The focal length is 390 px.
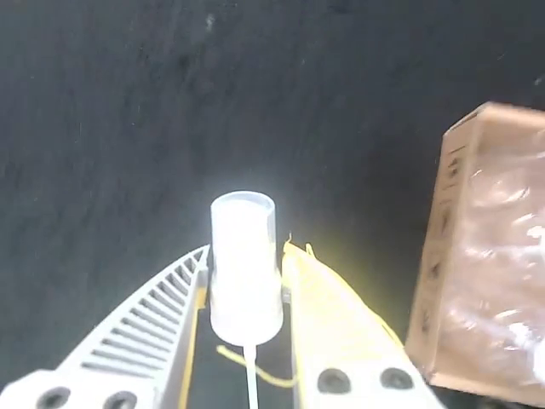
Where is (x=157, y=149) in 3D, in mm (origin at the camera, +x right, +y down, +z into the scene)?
(-75, -35, 277)

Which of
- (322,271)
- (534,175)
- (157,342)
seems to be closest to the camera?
(157,342)

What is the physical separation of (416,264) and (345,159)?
0.084 meters

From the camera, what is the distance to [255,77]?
0.271m

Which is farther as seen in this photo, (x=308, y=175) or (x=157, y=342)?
(x=308, y=175)

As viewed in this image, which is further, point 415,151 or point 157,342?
point 415,151

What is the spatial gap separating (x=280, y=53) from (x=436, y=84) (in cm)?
10.7

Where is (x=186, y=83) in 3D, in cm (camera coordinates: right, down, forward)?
(-5.4, -8.3, 27.6)

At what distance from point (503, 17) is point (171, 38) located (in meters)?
0.228

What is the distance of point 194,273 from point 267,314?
0.030 metres

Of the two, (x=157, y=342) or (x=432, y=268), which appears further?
(x=432, y=268)

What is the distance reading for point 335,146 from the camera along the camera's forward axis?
265 millimetres

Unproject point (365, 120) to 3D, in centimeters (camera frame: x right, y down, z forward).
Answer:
(7.0, -5.3, 26.4)

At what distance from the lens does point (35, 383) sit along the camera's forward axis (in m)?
0.070

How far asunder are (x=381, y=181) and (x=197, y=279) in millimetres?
182

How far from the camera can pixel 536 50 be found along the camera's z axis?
0.838ft

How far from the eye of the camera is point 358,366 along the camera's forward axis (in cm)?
7.9

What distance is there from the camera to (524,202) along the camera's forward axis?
0.233 m

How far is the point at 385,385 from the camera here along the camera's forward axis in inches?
3.02

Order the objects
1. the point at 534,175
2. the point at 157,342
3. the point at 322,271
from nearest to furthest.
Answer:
the point at 157,342 → the point at 322,271 → the point at 534,175

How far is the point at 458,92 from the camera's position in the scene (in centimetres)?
25.9

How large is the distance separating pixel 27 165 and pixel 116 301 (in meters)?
0.120

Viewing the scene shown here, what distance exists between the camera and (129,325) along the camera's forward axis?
0.302 ft
